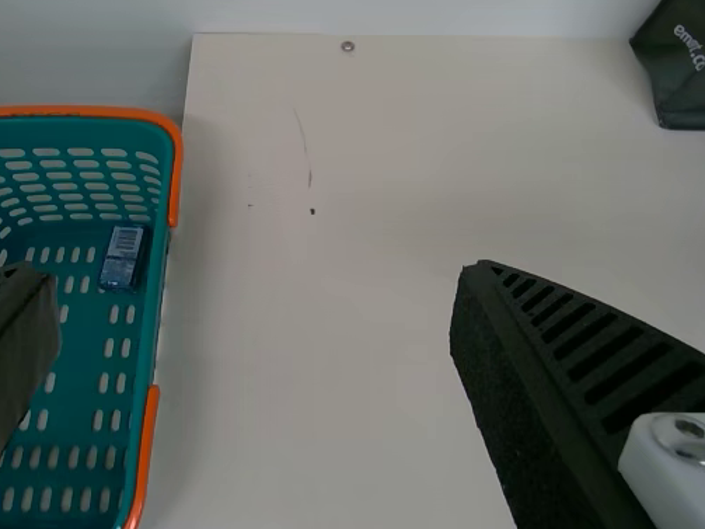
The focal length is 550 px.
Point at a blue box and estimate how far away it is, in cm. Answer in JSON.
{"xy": [122, 258], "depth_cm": 60.5}
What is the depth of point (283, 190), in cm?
51.2
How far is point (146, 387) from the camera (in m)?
0.366
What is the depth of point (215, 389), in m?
0.430
